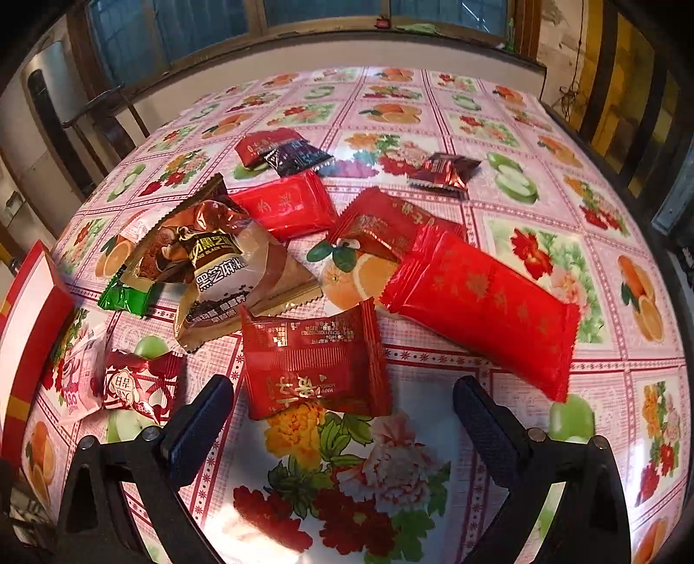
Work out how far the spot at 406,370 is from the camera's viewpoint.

101 mm.

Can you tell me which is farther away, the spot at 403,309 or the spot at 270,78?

The spot at 270,78.

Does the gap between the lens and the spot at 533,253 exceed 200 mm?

No.

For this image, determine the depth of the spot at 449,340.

108 mm.

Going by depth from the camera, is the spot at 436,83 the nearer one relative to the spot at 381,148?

No.

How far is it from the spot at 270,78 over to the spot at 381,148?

291 mm.

